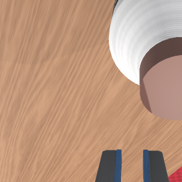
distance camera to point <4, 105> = 284 mm
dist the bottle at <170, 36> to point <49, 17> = 145 mm
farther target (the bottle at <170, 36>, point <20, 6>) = point <20, 6>
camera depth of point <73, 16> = 206 mm
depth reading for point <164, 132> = 276 mm
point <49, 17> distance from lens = 210 mm
